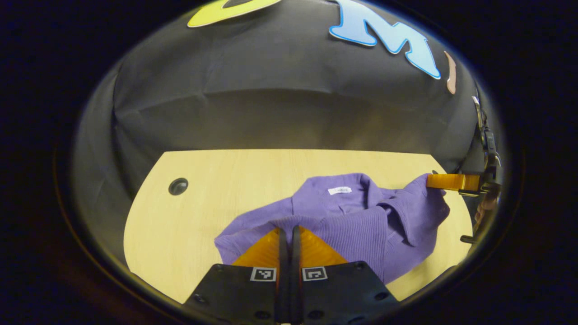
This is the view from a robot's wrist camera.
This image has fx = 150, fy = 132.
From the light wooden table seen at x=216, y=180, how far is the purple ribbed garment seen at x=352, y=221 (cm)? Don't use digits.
twenty-eight centimetres
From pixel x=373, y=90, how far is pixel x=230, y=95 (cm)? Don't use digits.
thirty-five centimetres
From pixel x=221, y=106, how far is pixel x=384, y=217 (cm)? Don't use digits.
forty-one centimetres
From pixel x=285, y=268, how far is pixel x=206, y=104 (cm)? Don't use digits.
forty centimetres
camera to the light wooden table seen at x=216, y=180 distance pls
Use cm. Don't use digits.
twenty-nine centimetres
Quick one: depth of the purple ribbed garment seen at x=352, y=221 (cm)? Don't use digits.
fifteen centimetres
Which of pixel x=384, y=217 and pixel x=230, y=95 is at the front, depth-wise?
pixel x=384, y=217
